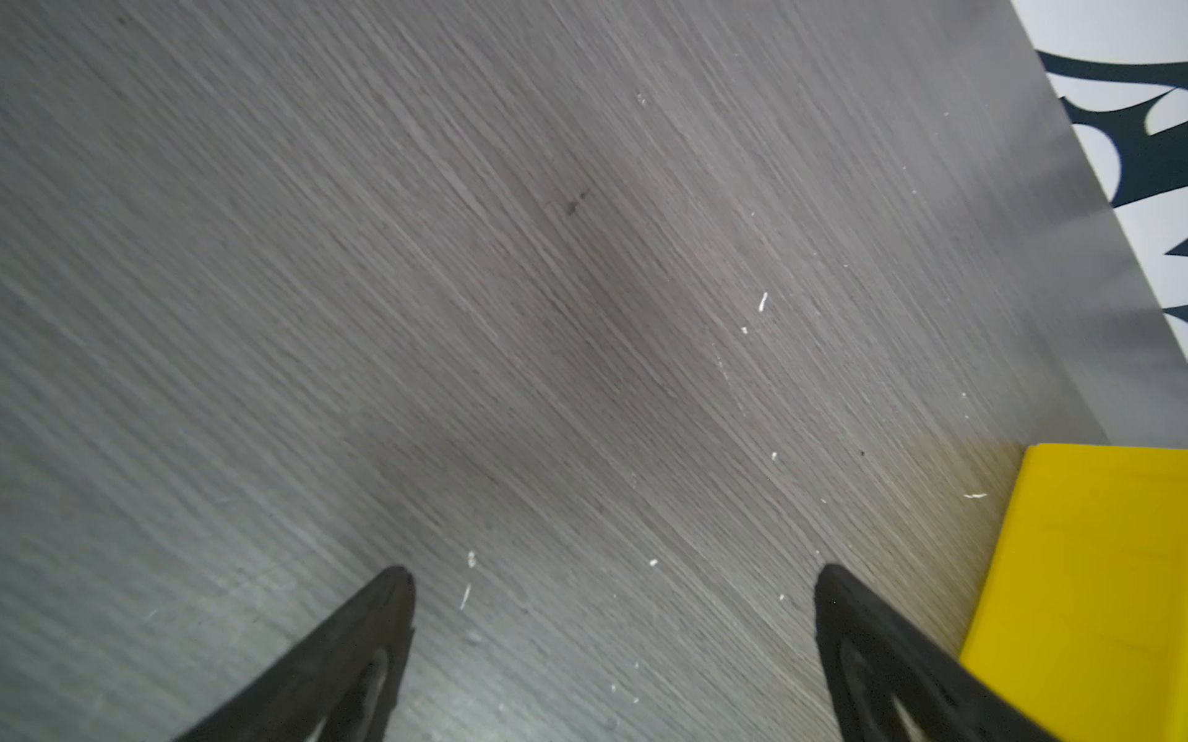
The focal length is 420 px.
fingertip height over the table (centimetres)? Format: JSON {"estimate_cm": 5.3}
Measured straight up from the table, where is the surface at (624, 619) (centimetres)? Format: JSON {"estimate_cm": 0.0}
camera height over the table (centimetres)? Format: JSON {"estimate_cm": 14.5}
